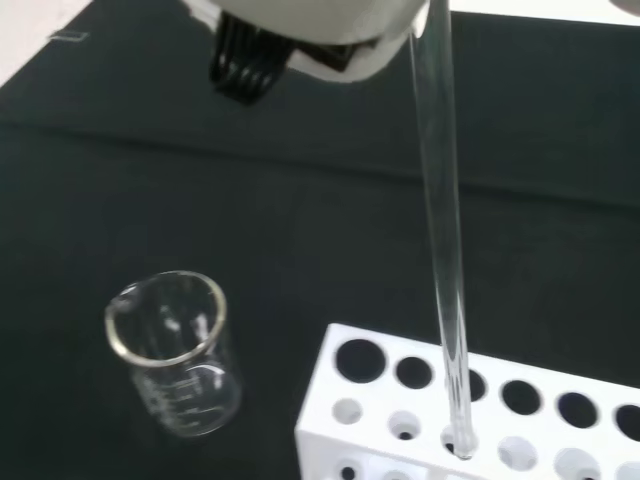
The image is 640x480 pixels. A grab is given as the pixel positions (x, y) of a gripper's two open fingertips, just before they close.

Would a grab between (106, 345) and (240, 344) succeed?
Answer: Yes

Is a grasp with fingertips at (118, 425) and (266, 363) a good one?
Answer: No

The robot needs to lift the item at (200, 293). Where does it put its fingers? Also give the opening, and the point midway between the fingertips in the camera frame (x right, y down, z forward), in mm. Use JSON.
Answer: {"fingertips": [[103, 370], [244, 314]], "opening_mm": 90, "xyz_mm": [-92, 63, 383]}

